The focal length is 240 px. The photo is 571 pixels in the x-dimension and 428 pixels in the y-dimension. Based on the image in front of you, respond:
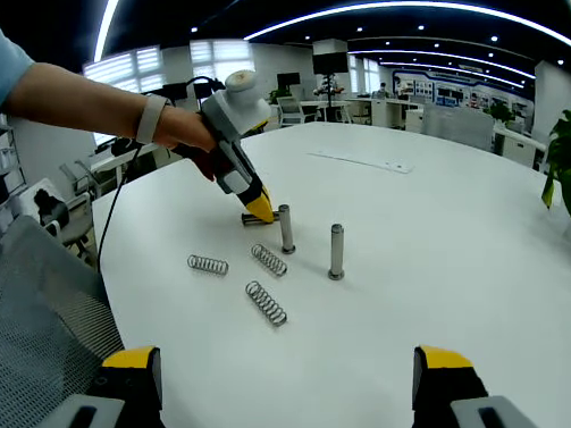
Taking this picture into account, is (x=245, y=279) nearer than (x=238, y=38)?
Yes

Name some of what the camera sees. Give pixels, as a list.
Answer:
- mesh chair (23, 332)

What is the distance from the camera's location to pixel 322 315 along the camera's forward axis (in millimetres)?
201

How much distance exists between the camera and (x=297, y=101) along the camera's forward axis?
3.47 metres

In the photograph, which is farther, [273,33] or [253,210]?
[273,33]

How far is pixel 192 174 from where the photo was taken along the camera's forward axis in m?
0.64

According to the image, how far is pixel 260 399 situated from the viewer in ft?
0.44

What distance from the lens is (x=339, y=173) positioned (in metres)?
0.51

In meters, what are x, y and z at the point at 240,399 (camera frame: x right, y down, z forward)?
(-0.034, 0.135, 0.135)

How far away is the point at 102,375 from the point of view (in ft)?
0.19

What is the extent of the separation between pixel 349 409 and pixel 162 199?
0.53 m

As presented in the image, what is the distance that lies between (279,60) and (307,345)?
6512 mm

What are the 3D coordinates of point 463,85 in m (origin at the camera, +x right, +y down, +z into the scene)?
(5.131, -3.961, 4.835)

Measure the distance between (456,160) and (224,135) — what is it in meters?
0.68

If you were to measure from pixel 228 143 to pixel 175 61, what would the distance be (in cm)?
501.9

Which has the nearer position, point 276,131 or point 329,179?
point 329,179

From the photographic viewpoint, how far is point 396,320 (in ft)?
0.60

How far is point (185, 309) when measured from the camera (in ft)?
0.72
